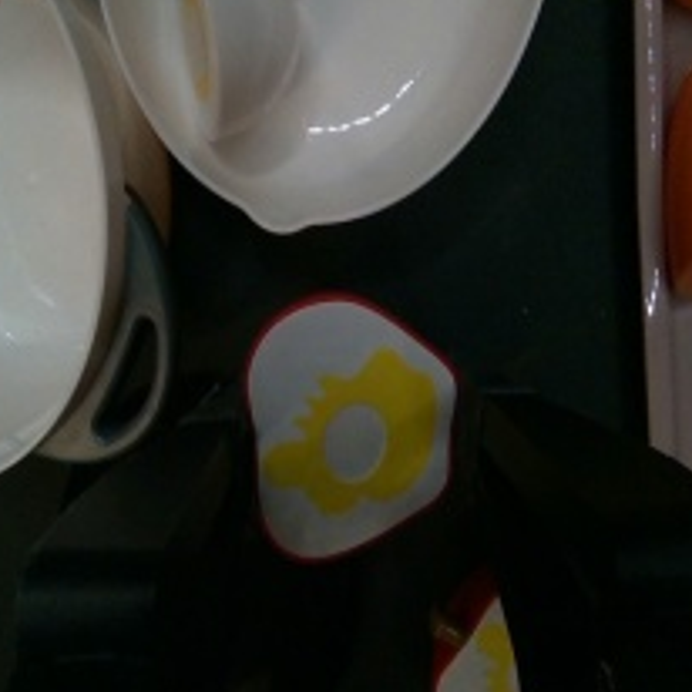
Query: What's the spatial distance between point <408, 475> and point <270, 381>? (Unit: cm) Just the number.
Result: 4.0
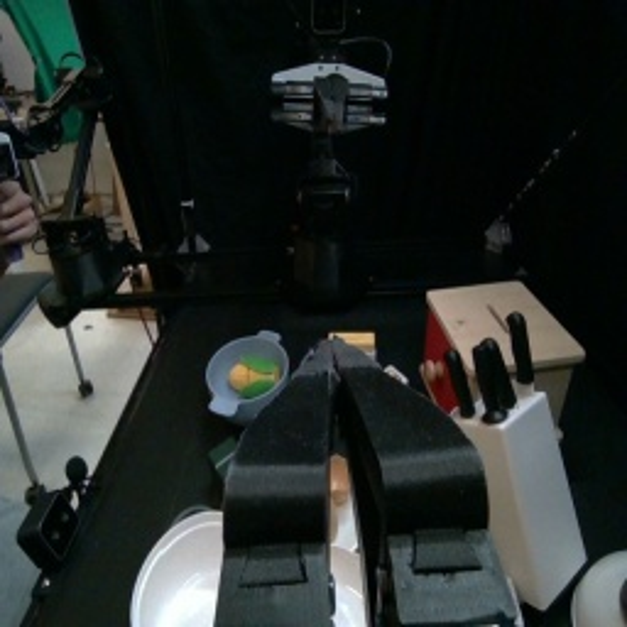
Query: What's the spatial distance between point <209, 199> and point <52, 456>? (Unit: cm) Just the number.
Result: 107.9
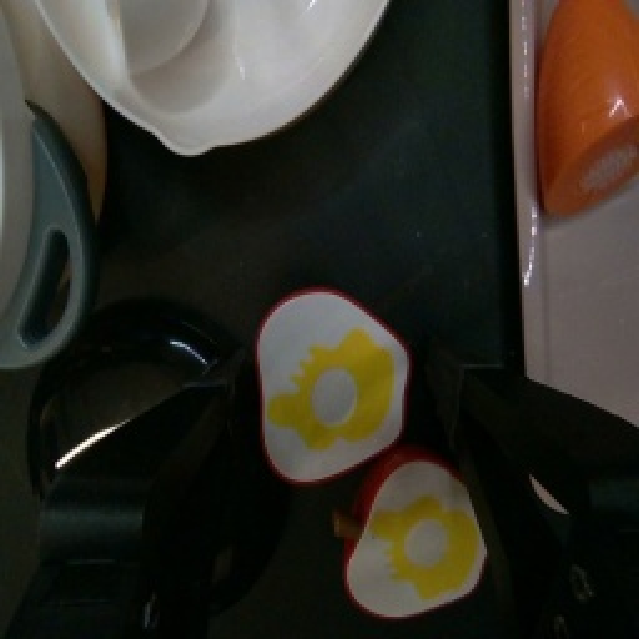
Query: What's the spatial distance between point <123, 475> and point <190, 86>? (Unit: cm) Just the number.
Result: 9.9
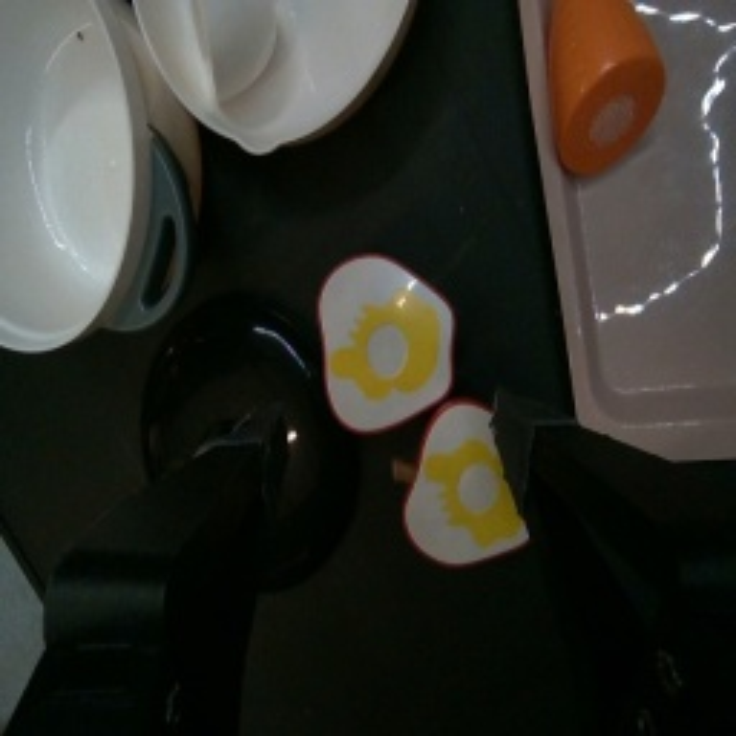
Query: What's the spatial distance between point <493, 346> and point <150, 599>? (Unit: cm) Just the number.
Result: 15.1
